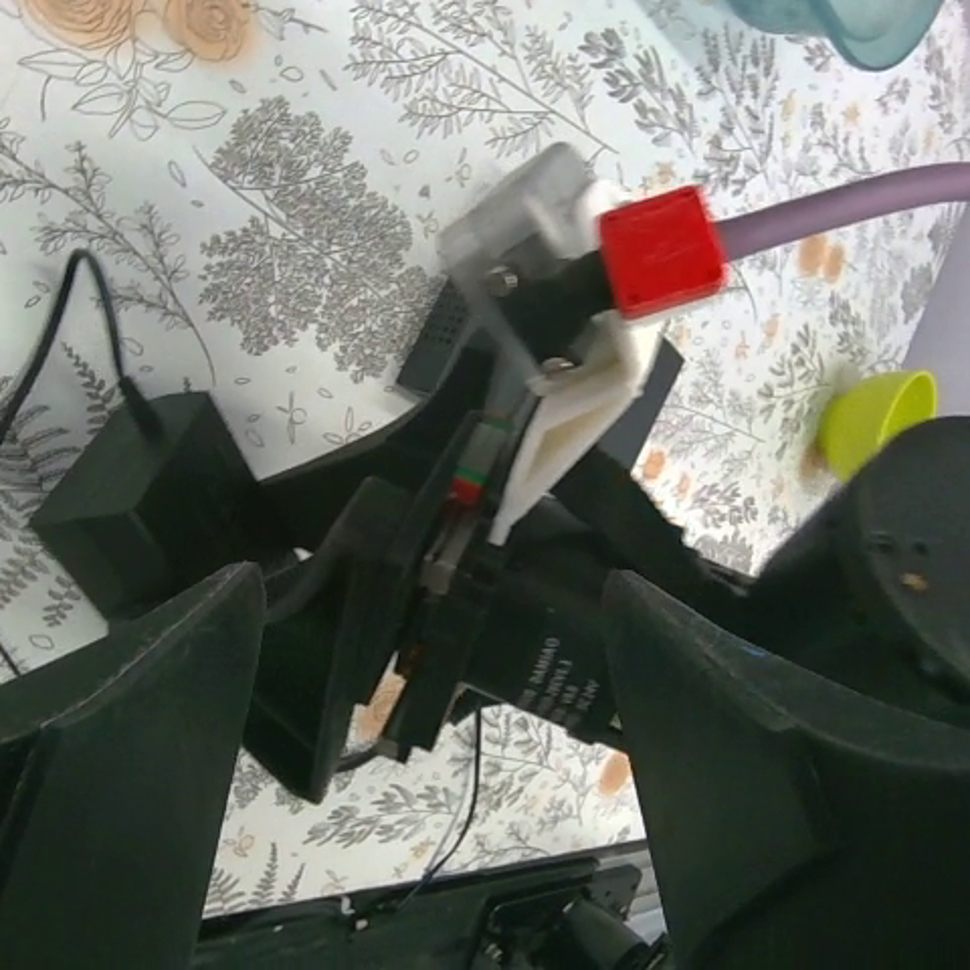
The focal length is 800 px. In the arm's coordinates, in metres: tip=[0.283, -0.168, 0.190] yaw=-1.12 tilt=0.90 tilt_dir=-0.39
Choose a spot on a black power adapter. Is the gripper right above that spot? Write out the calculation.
Black power adapter: at (158, 506)
Going straight down, the gripper lands at: (395, 571)
Gap right in the image ≈ -0.009 m
Gap up in the image ≈ -0.008 m (as if seen from straight overhead; perspective puts the point's pixel above the landing spot)
Image right, in the arm's axes = (cos(yaw), sin(yaw)) = (cos(-1.12), sin(-1.12)) = (0.436, -0.900)
Image up, in the arm's axes = (-sin(yaw), cos(yaw)) = (0.900, 0.436)
Move = gap right · image right + gap up · image up = -0.009 · (0.436, -0.900) + (-0.008) · (0.900, 0.436) = (-0.011, 0.005) m
Target = tip + move = (0.283, -0.168) + (-0.011, 0.005) = (0.272, -0.163) m
Distance to move = √((-0.011)² + 0.005²) = 0.012 m
Lined up (within 0.02 m)? 0.012 < 0.02, so yes
